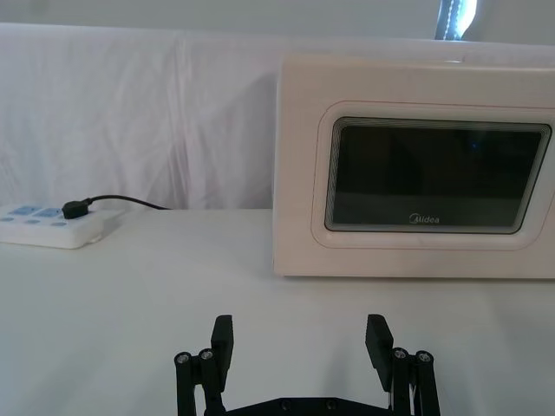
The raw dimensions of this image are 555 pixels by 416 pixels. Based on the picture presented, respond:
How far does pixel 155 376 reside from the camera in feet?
0.936

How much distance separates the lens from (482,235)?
0.393m

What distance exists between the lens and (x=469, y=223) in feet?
1.278

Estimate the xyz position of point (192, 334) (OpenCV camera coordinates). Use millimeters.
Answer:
(-86, 122, 332)

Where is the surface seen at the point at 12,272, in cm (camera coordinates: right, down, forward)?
(-33.5, 8.1, 42.6)

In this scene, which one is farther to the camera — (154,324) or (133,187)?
(133,187)

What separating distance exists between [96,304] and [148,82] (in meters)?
0.405

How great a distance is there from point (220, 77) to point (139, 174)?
24.4cm

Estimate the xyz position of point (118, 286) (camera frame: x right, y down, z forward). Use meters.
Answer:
(-0.191, 0.093, 0.404)

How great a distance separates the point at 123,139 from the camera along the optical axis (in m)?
0.642

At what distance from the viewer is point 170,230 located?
1.801ft

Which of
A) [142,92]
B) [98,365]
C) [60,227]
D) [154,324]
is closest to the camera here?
[98,365]

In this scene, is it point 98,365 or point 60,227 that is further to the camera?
point 60,227

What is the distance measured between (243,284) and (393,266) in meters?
0.177

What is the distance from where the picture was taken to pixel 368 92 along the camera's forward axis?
0.322 meters

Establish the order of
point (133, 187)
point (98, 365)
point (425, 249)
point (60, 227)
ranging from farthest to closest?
point (133, 187) → point (60, 227) → point (425, 249) → point (98, 365)

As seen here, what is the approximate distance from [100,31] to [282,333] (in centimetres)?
58.0

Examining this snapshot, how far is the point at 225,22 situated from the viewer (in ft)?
2.386

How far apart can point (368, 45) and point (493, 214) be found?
15.49 inches

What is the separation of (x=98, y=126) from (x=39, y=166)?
0.146 m

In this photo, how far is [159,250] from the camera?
48.7 centimetres

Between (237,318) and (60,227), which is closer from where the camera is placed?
(237,318)

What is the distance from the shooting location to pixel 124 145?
2.116 feet
